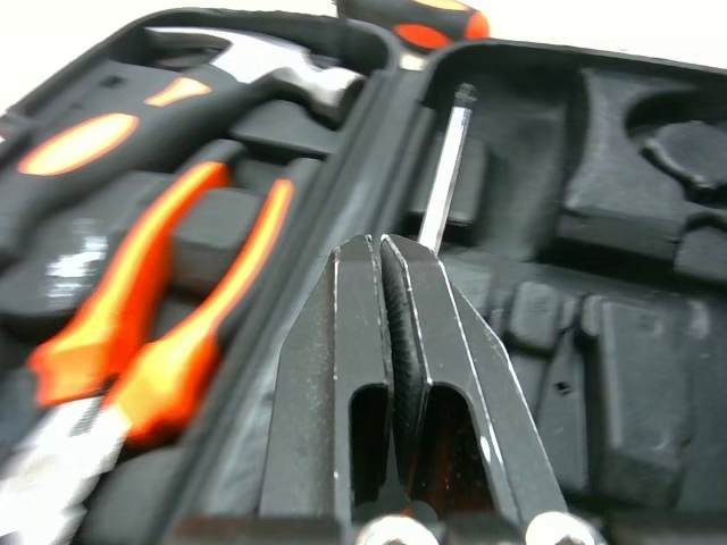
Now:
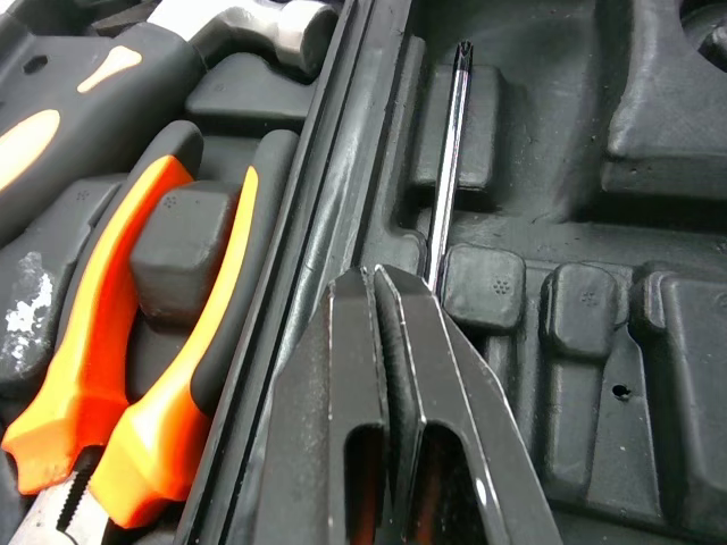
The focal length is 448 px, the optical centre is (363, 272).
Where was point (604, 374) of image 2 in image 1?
[549, 366]
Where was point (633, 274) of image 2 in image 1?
[575, 300]
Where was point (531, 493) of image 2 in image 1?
on the gripper
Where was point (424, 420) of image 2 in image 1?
moved
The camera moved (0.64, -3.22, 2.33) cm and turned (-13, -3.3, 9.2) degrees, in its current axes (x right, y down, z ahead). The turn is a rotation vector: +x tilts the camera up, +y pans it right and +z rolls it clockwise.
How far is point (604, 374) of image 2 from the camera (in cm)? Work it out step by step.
In image 1: (549, 366)
Lens distortion: small
Corrected for the turn = (549, 366) rotated by (13, 3.3, -9.2) degrees = (582, 231)
Shift in y = 231 − 374 = -143 px
Pixels from centre = 231 − 272 = -41 px
Depth = (focal length × move down − pixels from centre × move ahead) / shift = (448 × (-3.22) − (-41) × 2.33) / (-143) = (-1442.56 − (-95.53)) / (-143) = -1347.03 / (-143) = 9.4 cm
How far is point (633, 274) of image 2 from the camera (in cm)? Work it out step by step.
In image 1: (575, 300)
Lens distortion: small
Corrected for the turn = (575, 300) rotated by (13, 3.3, -9.2) degrees = (606, 159)
Shift in y = 159 − 274 = -115 px
Pixels from centre = 159 − 272 = -113 px
Depth = (focal length × move down − pixels from centre × move ahead) / shift = (448 × (-3.22) − (-113) × 2.33) / (-115) = (-1442.56 − (-263.29)) / (-115) = -1179.27 / (-115) = 10.3 cm
